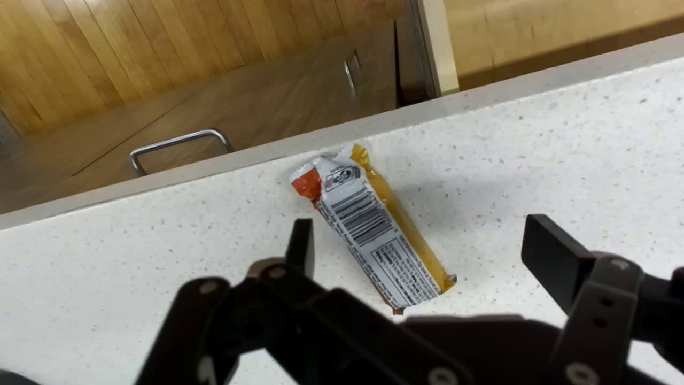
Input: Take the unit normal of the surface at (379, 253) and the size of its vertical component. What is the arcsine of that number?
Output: Approx. 78 deg
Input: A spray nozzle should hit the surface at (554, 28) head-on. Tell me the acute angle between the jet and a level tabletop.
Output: Approx. 89 deg
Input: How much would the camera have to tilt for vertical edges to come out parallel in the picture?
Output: Approx. 59 deg
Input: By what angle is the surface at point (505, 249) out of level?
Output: Approx. 0 deg
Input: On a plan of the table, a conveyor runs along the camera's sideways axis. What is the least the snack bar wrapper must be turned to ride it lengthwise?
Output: Approx. 57 deg
